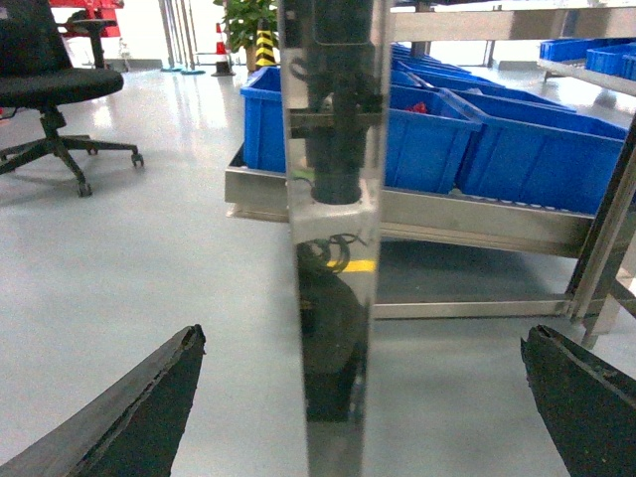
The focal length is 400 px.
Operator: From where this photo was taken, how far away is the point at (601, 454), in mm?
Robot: about 76 millimetres
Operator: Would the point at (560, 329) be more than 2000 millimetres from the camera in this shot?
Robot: no
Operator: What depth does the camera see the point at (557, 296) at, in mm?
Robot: about 934 millimetres
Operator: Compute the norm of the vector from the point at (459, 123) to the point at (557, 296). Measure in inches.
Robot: about 19.1 inches
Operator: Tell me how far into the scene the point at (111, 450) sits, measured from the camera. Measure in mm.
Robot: about 67 millimetres
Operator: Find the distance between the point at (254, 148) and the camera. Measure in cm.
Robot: about 81.6 centimetres
